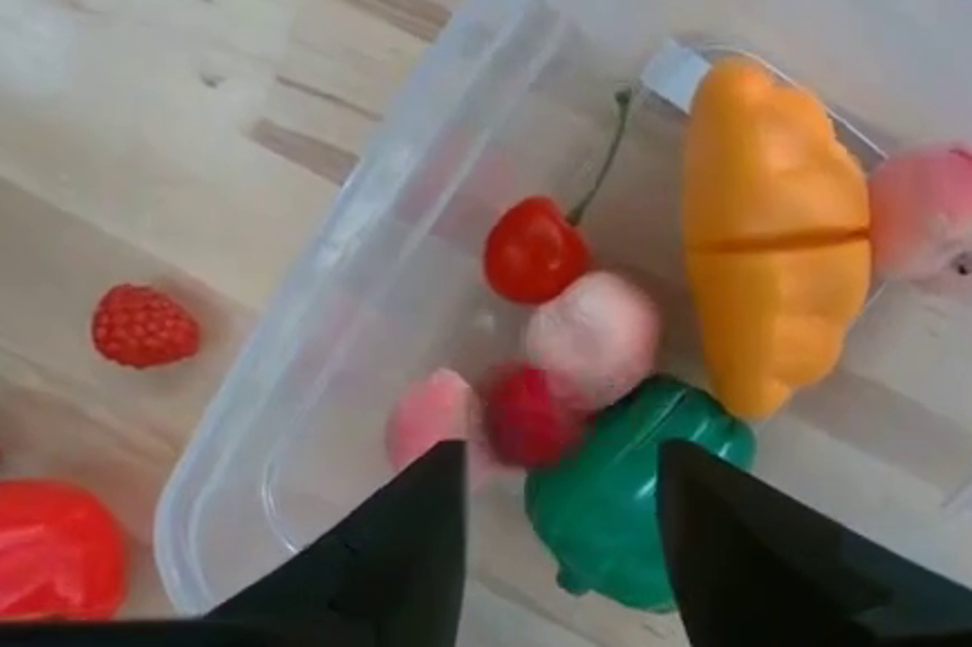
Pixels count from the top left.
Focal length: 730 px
Q1. Sliding the green pepper at <634, 489> straight sideways out of the frame, which way is the longer trip, left or right?
A1. left

Q2. Which side should I shove the green pepper at <634, 489> from, left or right, so it slides out of the frame across the closer side edge?
A2. left

